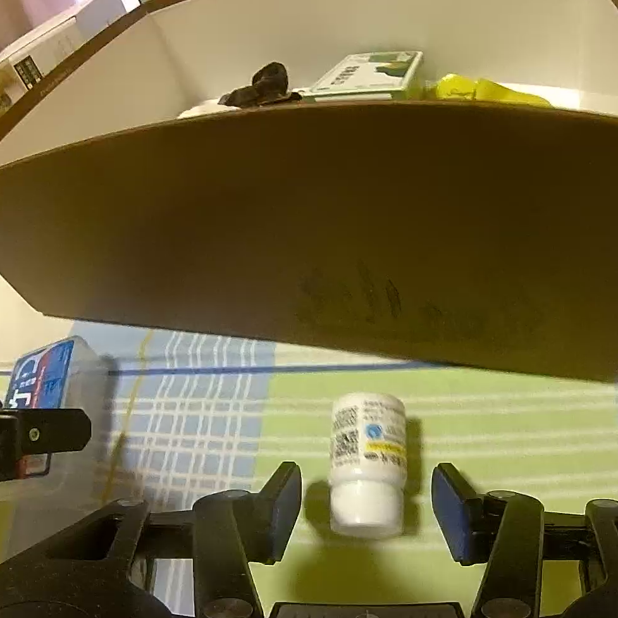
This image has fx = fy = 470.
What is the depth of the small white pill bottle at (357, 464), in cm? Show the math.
Actual size ~ 2.5 cm
Edge pixels: (330, 463), (407, 468)
Apparent size = sqrt((407 - 330)**2 + (468 - 463)**2) = 77 px
Depth = focal length * actual size / apparent size = 470 * 2.5 / 77 = 15.3 cm
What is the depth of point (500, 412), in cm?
18.0
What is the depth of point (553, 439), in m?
0.170
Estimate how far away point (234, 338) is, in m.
0.222
